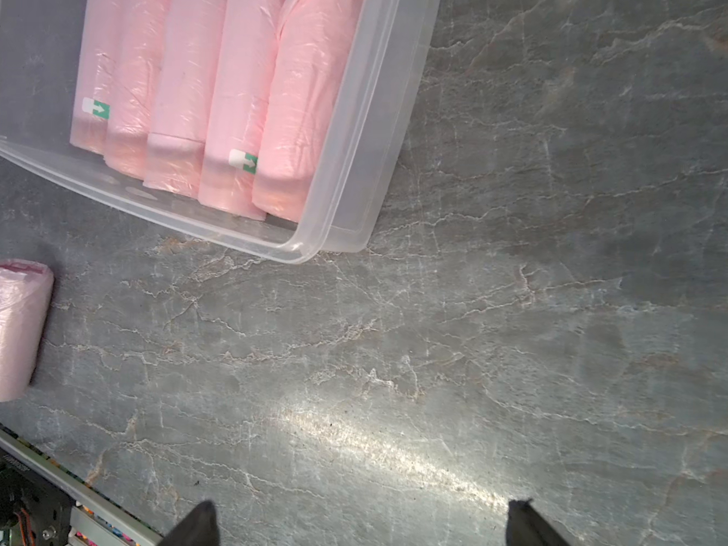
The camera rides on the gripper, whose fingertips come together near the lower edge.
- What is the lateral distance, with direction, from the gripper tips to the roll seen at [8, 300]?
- Left by 33.0 cm.
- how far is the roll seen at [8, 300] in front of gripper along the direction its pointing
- 24.9 cm.
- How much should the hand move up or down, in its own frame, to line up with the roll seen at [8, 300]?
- Down by 5.1 cm.
